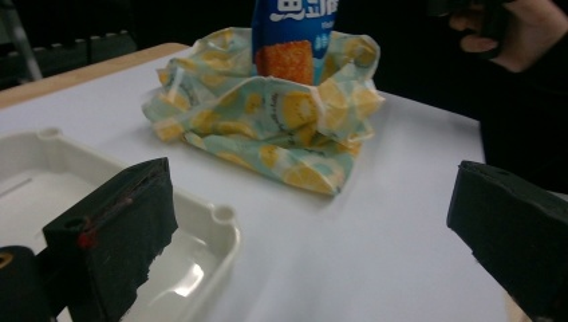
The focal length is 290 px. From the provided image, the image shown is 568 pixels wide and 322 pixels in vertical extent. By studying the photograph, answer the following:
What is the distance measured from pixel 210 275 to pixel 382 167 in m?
0.219

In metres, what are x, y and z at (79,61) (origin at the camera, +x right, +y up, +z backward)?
(-1.290, 0.632, -1.827)

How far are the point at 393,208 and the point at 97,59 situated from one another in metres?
2.152

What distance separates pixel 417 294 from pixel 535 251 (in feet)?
0.550

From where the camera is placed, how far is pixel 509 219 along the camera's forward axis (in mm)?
70

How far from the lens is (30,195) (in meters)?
0.222

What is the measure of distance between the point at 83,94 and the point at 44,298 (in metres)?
0.380

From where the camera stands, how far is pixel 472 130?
16.98 inches

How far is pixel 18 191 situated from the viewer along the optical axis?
0.223 m

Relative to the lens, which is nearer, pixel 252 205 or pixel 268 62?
pixel 252 205

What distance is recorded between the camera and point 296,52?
29.9cm

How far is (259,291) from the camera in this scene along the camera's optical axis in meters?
0.192

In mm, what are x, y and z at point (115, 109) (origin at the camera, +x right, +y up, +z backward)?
(-198, 61, -343)

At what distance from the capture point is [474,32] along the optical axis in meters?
0.359

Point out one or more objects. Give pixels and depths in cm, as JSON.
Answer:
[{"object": "white tray", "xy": [201, 247], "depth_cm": 20.8}, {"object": "lemon-print cloth bag", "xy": [268, 121], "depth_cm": 28.0}, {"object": "white bench", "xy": [374, 247], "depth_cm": 23.5}, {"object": "blue snack packet", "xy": [295, 34], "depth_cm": 28.7}]

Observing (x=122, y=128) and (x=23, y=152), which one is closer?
(x=23, y=152)

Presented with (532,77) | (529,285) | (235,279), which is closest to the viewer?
(529,285)

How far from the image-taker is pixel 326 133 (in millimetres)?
269
